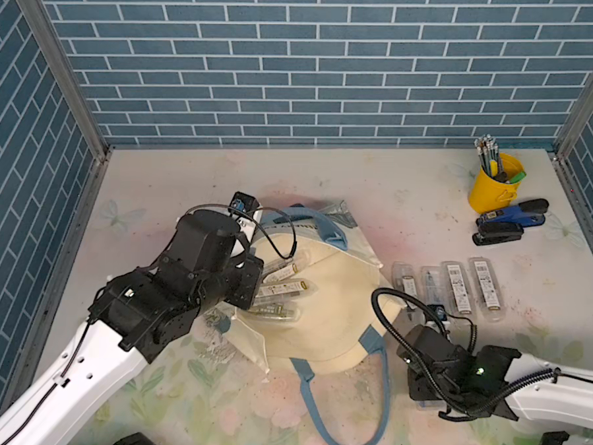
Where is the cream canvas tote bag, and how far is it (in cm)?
(349, 315), 92.3 cm
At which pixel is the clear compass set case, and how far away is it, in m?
(404, 275), 0.993 m
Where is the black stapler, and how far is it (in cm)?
(489, 232), 103.5 cm
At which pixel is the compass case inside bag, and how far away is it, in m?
(268, 290), 0.933 m
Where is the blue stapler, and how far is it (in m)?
(533, 210), 1.076 m
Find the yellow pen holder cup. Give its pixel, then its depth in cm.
(488, 195), 104.6 cm
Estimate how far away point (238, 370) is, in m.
0.88
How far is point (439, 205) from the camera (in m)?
1.13
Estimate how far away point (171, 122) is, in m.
1.23
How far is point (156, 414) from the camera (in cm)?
83.6
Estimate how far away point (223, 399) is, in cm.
84.9
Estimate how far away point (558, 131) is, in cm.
125.8
